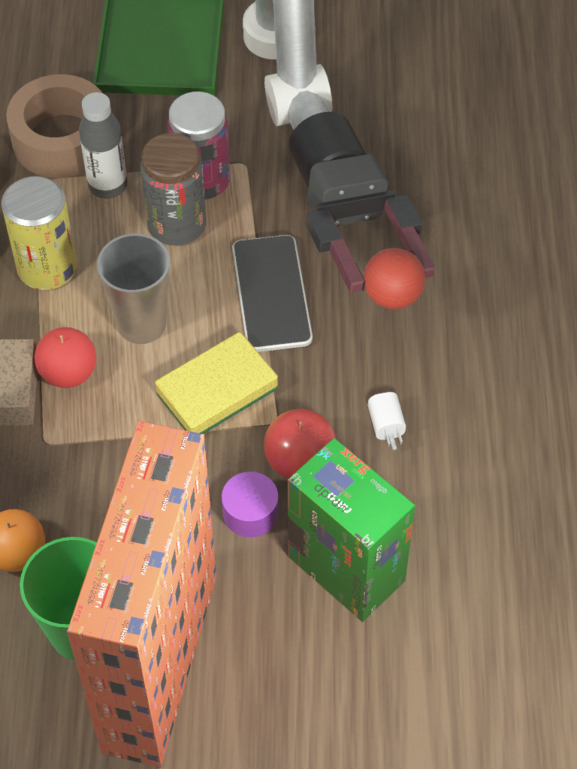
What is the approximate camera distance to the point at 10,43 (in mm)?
2013

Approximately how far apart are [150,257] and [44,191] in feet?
0.425

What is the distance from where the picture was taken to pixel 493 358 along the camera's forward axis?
176.9 cm

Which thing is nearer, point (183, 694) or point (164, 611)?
point (164, 611)

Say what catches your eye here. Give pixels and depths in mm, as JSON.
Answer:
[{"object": "can", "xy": [40, 232], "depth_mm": 1723}]

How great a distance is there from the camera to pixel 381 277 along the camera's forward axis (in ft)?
5.491

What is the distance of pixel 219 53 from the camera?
2.003 metres

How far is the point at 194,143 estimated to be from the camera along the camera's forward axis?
1.765m

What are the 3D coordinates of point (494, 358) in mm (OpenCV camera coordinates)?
(219, -28, 1769)

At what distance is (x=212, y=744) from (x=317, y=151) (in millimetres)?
639

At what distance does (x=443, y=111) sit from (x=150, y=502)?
30.73 inches

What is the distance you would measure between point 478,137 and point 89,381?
54.7 centimetres

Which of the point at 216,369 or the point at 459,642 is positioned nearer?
the point at 459,642

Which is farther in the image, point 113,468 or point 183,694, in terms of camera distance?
point 113,468

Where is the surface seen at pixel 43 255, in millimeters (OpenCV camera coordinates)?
(-259, -136, 1757)

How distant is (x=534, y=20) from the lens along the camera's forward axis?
2.031 m

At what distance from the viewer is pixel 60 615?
1608 millimetres

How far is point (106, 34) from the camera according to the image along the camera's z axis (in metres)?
2.016
